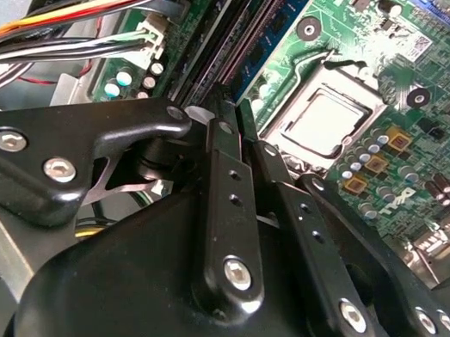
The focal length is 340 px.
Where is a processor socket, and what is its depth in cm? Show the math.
Position in the image: (319, 121)
Edges: (290, 154), (359, 80)
Size in the image = sqrt((359 - 290)^2 + (154 - 80)^2) = 101 px
Real size ≈ 5.5 cm
Depth = focal length * real size / size in the image = 340 * 5.5 / 101 = 18.5 cm
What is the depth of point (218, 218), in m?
0.079
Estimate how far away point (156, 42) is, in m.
0.149
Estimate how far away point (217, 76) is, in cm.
17.3
